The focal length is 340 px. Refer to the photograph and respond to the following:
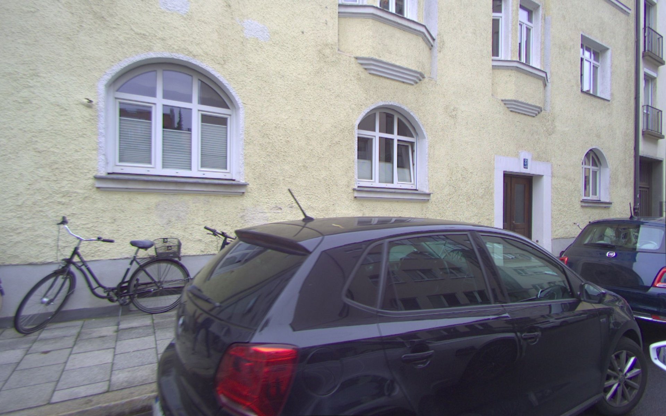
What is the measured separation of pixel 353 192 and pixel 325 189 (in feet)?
1.79

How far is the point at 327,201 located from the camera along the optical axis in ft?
19.5

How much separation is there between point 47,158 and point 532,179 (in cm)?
1040

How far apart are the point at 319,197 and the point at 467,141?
4.02 metres

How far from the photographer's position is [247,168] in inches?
206

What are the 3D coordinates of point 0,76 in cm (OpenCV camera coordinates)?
(-374, -144, 381)

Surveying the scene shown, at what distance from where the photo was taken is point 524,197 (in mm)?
9508

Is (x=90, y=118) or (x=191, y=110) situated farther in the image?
(x=191, y=110)

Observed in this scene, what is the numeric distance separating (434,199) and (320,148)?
2.87 m

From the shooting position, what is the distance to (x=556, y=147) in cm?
978

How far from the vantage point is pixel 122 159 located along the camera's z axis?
464 centimetres

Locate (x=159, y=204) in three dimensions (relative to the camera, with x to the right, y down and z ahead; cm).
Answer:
(-239, -8, 463)

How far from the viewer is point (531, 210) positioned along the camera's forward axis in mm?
9467

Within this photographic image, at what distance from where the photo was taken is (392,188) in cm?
676

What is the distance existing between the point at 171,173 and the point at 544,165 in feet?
30.5

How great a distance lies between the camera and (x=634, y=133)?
40.2ft

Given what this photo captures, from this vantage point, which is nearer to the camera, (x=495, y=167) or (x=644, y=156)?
(x=495, y=167)

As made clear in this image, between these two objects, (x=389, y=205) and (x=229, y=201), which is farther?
(x=389, y=205)

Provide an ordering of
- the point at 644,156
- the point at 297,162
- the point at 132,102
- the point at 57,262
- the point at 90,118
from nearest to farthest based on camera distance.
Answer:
the point at 57,262, the point at 90,118, the point at 132,102, the point at 297,162, the point at 644,156

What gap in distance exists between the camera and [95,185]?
4.25 m

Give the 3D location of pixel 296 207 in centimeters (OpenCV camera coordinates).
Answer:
(-65, -5, 565)

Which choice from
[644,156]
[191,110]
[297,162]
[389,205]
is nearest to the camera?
[191,110]

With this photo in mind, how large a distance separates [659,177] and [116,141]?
18288 millimetres
